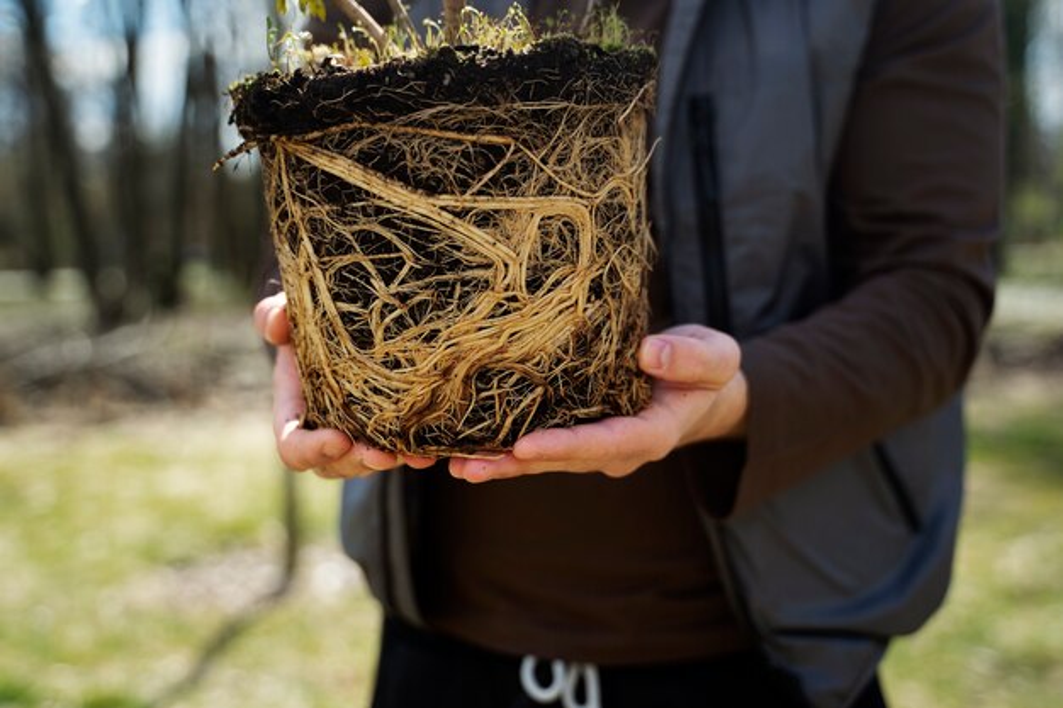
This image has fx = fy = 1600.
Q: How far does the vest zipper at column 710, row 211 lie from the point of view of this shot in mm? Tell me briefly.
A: 883 mm.
